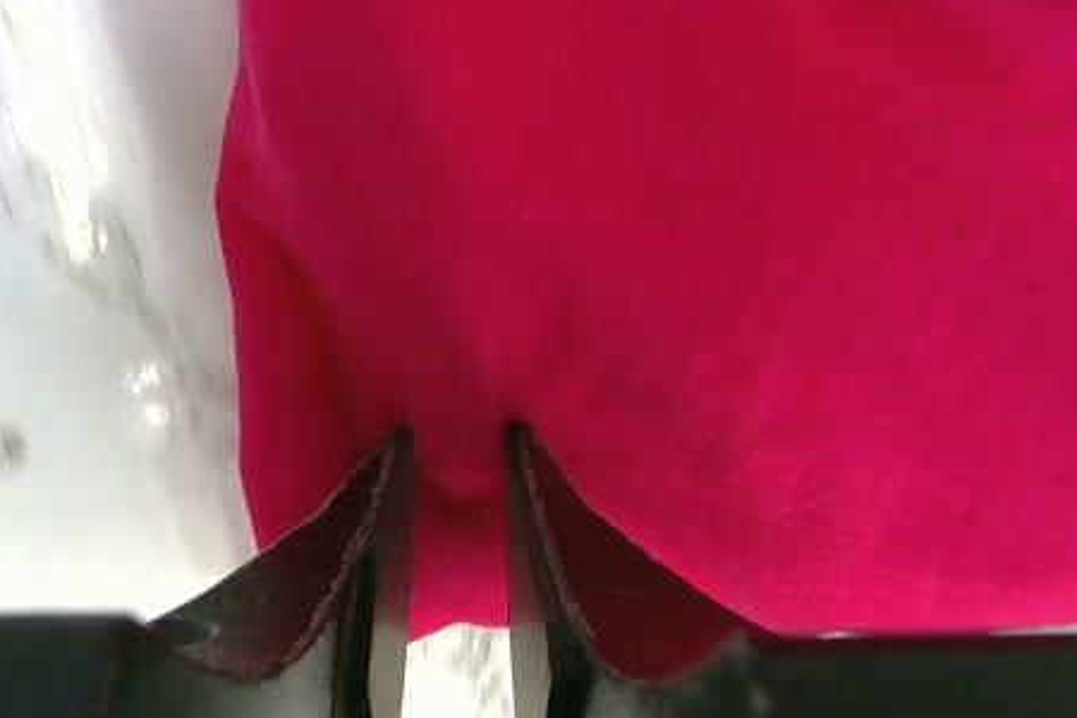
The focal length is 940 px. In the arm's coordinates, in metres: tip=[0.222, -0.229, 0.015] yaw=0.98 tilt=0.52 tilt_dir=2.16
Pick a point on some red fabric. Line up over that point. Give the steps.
Red fabric: pixel (735, 125)
Spot straight below the gripper: (452, 450)
Gap right in the picture ≈ 0.042 m
Gap up in the picture ≈ 0.050 m
Picture right, in the arm's axes = (cos(yaw), sin(yaw)) = (cos(0.98), sin(0.98)) = (0.557, 0.830)
Picture up, in the arm's axes = (-sin(yaw), cos(yaw)) = (-0.830, 0.557)
Move = gap right × picture right + gap up × picture up = 0.042 × (0.557, 0.830) + 0.050 × (-0.830, 0.557) = (-0.018, 0.063) m
New position = tip + move = (0.222, -0.229) + (-0.018, 0.063) = (0.204, -0.166) m
Distance to move = √((-0.018)² + 0.063²) = 0.066 m
Lined up before the move (within 0.02 m)? 0.066 ≥ 0.02, so no
